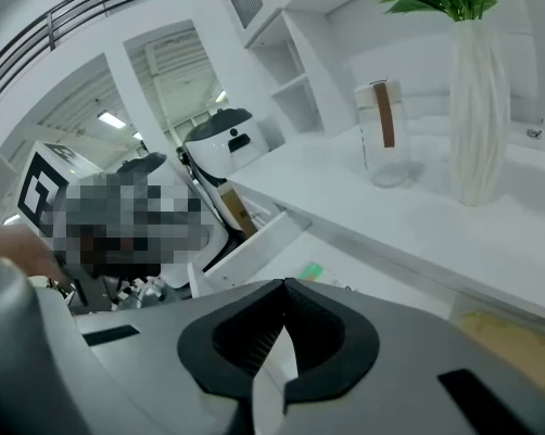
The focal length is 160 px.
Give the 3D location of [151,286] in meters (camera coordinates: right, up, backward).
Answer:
(-1.177, -0.693, -1.396)

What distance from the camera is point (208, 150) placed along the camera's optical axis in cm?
98.8

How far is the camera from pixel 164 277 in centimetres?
103.6

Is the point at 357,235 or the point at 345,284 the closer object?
the point at 357,235

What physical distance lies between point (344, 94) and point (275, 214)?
56.2cm

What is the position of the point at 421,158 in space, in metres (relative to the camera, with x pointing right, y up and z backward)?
(0.291, 0.109, -0.233)

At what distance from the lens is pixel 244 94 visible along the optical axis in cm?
120.0

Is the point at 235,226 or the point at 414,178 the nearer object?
the point at 414,178

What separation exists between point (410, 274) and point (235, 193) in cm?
78.4

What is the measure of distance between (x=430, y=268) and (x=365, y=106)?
8.32 inches

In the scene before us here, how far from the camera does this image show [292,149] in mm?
634

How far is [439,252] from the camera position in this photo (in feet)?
0.394

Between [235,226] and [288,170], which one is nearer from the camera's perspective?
[288,170]

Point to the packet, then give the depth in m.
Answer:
[311,271], 0.309 m

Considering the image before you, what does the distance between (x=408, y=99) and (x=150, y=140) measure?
192.5 centimetres

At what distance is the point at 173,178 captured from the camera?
95.6cm

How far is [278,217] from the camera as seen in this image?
383 mm

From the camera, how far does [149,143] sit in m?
1.300
